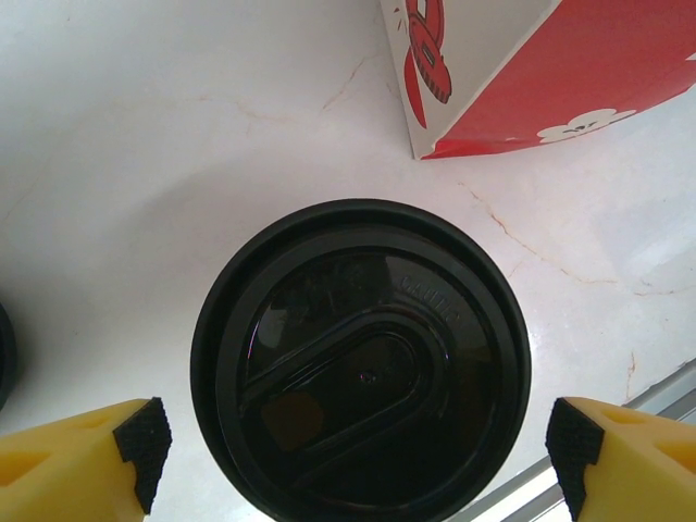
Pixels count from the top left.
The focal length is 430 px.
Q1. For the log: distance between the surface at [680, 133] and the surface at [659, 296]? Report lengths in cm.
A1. 9.1 centimeters

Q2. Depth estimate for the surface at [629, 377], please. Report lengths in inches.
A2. 8.9 inches

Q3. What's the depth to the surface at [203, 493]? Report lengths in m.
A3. 0.212 meters

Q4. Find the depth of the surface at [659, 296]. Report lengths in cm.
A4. 22.9 centimeters

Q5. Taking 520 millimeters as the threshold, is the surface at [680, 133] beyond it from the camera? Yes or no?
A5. No

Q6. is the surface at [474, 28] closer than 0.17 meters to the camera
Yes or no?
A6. Yes

